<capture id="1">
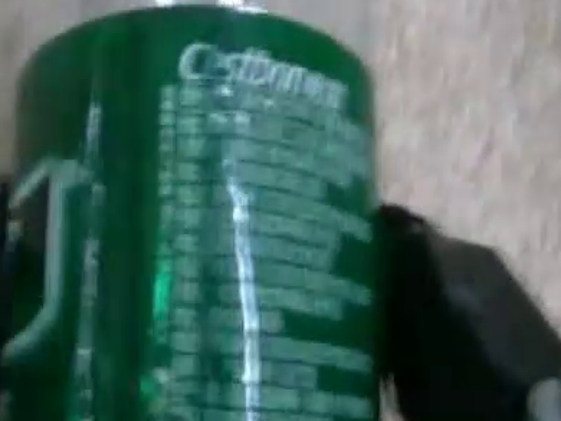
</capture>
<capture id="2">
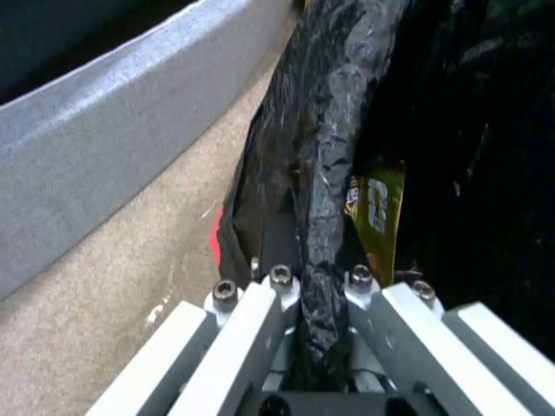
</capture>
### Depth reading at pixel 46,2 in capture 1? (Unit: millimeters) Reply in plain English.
The camera's distance to pixel 46,2 in capture 1 comes out to 129 mm.

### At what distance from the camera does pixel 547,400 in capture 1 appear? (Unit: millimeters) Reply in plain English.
In camera coordinates, pixel 547,400 in capture 1 has a depth of 88 mm.

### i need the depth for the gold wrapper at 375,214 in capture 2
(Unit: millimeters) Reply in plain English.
The z-distance from the camera to the gold wrapper at 375,214 in capture 2 is 210 mm.

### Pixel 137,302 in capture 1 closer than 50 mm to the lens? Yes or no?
no

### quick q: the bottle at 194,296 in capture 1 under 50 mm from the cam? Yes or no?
no

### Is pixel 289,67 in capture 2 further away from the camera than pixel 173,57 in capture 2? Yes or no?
no

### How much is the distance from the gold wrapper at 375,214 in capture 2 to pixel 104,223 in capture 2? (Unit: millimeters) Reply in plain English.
A string stretched from the gold wrapper at 375,214 in capture 2 to pixel 104,223 in capture 2 would measure 445 mm.

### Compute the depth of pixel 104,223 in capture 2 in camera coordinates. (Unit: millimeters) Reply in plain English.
The depth of pixel 104,223 in capture 2 is 470 mm.

